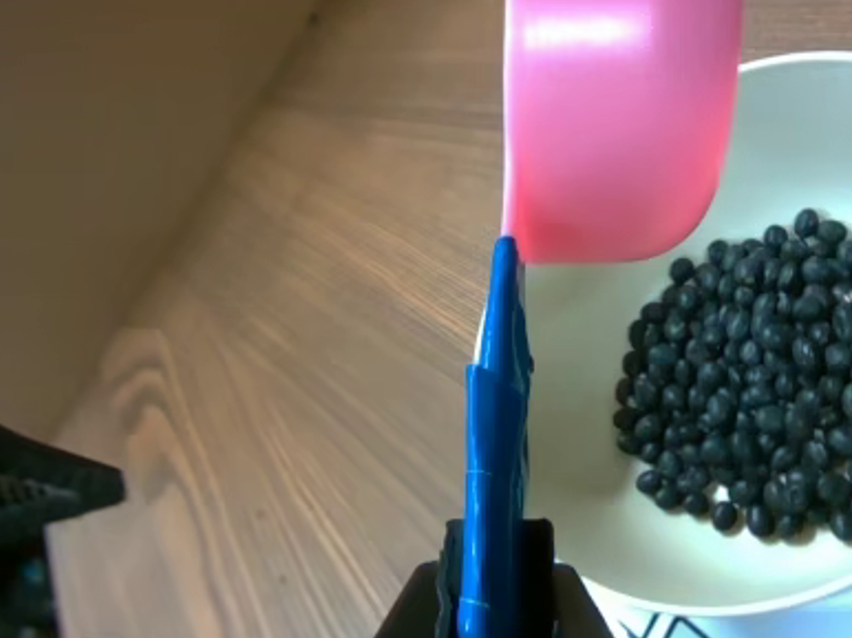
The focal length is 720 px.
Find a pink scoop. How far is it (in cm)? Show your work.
Location: (623, 51)
Edge pixels: (505, 99), (730, 102)
Apparent size = √((730 - 505)² + (102 - 99)²) = 225 px
Real size ≈ 3.6 cm
Depth = focal length · real size / apparent size = 720 · 3.6 / 225 = 11.5 cm
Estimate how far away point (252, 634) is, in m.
0.44
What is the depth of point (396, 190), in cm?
54.5
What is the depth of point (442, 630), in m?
0.07
